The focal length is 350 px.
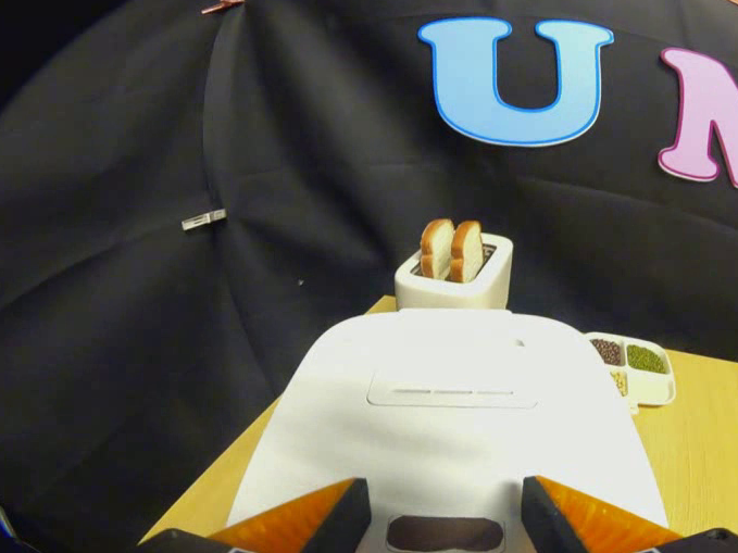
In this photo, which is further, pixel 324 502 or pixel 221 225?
pixel 221 225

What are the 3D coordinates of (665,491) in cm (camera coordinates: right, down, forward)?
(32.2, 26.5, 20.5)

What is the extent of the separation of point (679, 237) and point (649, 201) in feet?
0.290

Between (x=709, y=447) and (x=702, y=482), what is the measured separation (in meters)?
0.079

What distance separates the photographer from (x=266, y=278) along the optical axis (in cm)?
83.0

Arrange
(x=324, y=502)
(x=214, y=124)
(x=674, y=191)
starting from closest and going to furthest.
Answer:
1. (x=324, y=502)
2. (x=674, y=191)
3. (x=214, y=124)

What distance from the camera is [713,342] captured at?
0.404 metres

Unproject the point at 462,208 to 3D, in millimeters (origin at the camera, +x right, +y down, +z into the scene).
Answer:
(155, -138, 575)

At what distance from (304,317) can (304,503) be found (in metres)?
0.751

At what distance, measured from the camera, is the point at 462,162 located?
542 millimetres

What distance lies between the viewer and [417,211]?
61.5 cm

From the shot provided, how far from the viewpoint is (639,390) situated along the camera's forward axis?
35.8 centimetres

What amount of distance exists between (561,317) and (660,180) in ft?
1.118

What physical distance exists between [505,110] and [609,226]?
0.274 meters

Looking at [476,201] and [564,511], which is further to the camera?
[476,201]

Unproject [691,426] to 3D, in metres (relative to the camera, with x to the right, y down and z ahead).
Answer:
(0.438, 0.220, 0.278)

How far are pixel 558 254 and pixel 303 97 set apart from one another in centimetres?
59.4

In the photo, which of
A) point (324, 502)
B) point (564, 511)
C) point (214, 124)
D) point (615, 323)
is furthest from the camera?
point (214, 124)

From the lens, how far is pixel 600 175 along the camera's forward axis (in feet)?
1.441

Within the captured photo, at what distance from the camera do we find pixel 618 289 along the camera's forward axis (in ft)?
1.605

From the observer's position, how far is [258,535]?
83 mm

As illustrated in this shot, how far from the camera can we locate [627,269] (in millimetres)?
471
